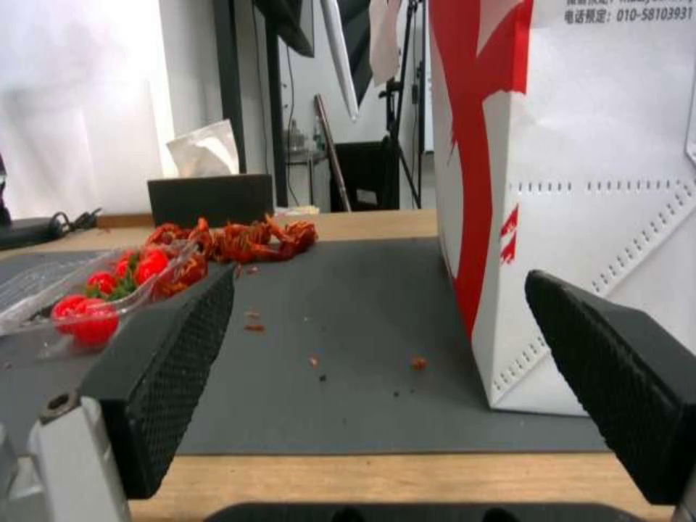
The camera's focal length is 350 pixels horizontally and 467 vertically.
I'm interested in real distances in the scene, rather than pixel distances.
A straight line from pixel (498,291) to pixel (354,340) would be 14 cm long.
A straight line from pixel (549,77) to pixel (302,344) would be 23 cm long.
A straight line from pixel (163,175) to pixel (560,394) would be 82 cm long.
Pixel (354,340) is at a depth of 31 cm.
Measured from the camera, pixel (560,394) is 21 cm away.
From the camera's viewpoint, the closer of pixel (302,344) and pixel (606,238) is pixel (606,238).
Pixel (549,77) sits 17 cm from the camera.
